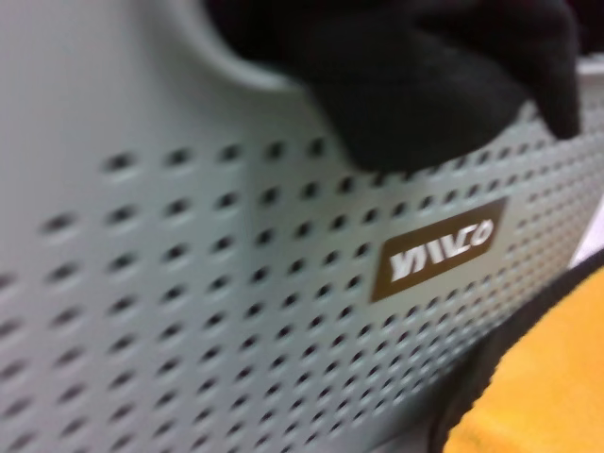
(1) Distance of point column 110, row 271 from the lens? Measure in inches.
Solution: That's 5.1 inches.
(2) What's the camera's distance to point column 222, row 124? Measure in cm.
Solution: Point column 222, row 124 sits about 13.0 centimeters away.
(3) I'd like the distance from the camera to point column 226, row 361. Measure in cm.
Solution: About 16.8 centimeters.
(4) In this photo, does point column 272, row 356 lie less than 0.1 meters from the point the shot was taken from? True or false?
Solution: false
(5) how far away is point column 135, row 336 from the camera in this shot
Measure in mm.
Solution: I'd estimate 144 millimeters.
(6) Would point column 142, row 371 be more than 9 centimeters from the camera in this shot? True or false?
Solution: true
